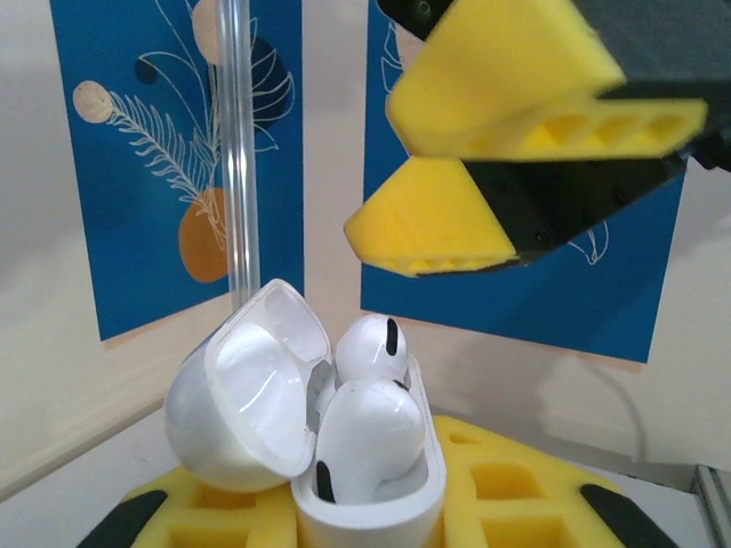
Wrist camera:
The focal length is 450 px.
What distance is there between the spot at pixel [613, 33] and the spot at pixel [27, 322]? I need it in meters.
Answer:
0.628 meters
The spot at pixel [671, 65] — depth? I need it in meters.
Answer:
0.076 meters
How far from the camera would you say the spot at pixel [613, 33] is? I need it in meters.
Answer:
0.075 meters
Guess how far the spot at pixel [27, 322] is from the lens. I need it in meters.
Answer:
0.517 meters
